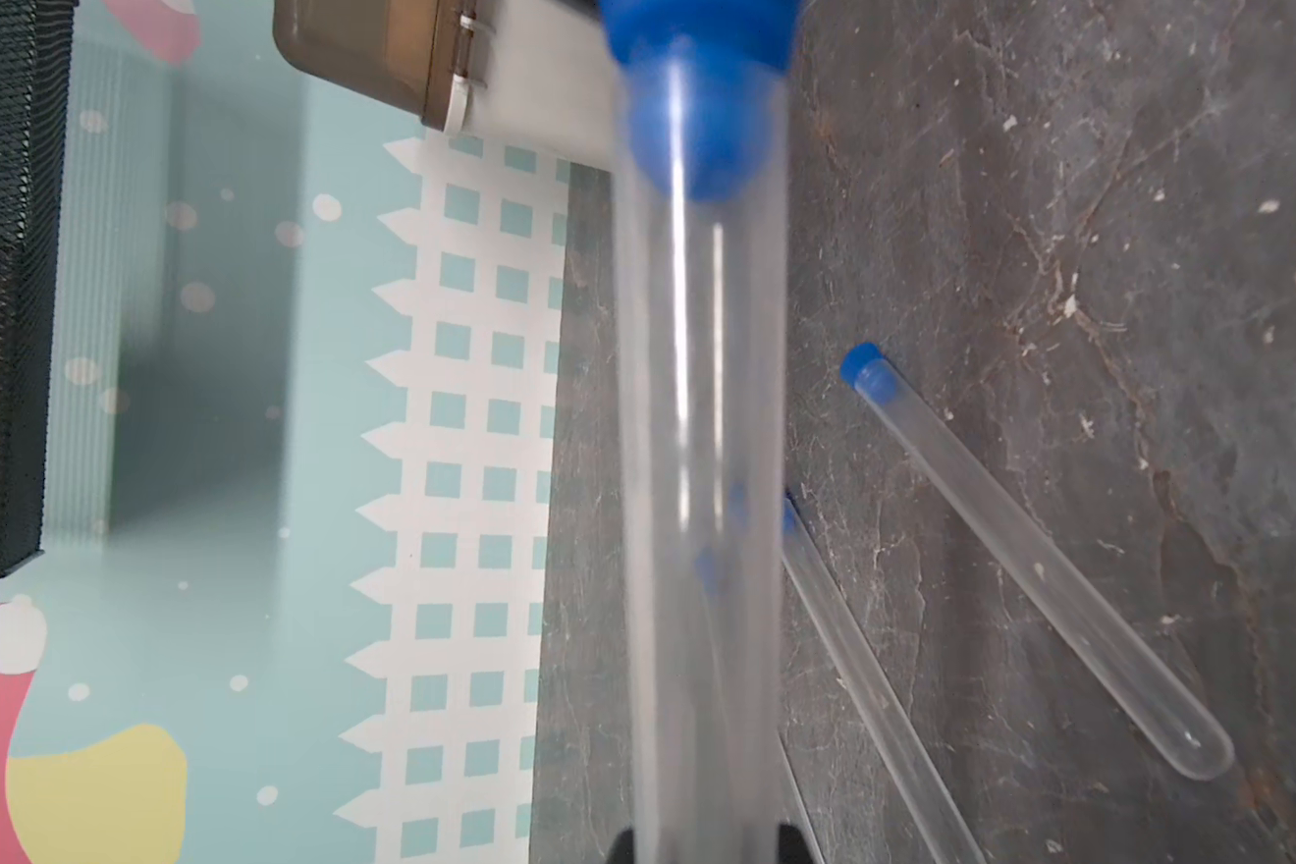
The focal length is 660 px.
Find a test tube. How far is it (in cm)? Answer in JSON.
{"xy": [1170, 715], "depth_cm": 16.0}
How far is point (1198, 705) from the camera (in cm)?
15.6
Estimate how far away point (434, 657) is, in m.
0.601
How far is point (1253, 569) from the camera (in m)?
0.148
